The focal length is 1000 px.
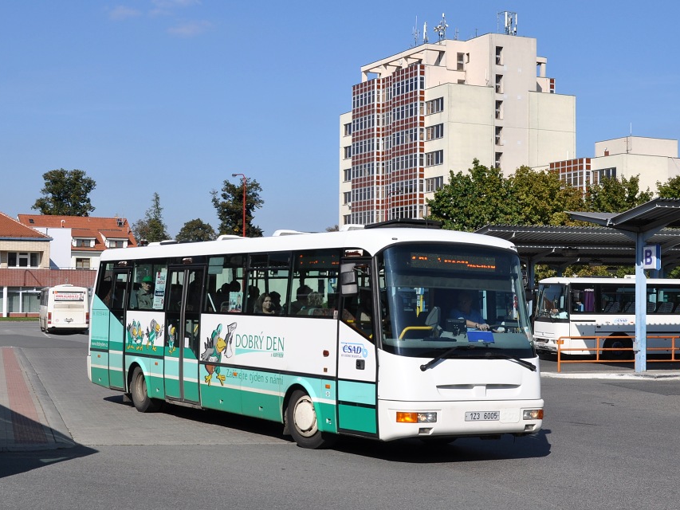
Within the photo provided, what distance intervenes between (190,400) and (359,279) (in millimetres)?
4448

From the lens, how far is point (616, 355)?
116 ft

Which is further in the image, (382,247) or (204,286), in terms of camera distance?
(204,286)

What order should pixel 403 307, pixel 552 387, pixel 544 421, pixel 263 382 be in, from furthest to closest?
pixel 552 387 → pixel 544 421 → pixel 263 382 → pixel 403 307

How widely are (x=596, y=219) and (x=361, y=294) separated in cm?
1670

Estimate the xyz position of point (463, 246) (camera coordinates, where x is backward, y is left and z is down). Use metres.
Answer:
(-11.96, -1.48, -0.10)

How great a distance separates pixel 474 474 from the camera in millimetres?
10603

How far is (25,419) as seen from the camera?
1472 centimetres

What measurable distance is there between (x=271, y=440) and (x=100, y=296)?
623 cm

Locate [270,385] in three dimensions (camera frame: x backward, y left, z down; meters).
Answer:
(-13.09, 0.91, 1.71)

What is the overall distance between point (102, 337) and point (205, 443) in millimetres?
5648

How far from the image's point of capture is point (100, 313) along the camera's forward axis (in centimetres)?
1806

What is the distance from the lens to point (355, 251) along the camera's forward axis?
12.0m

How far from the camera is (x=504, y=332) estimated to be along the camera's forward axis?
11.6 meters

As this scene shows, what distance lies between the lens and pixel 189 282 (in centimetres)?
1545

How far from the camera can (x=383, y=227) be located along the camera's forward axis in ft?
43.6

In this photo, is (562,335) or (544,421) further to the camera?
(562,335)

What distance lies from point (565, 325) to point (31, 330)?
120 feet

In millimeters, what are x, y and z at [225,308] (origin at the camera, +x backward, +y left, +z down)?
(-14467, 1663, 779)

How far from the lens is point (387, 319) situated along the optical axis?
1123cm

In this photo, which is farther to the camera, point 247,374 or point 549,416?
point 549,416

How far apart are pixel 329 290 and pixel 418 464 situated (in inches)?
94.7

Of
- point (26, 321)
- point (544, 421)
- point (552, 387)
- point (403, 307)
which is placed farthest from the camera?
point (26, 321)
